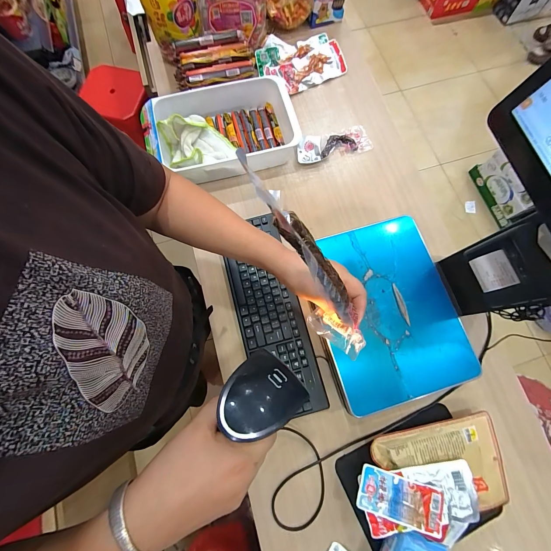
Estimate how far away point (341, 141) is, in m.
0.68
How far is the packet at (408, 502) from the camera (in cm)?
46.5
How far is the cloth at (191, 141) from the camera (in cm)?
64.0
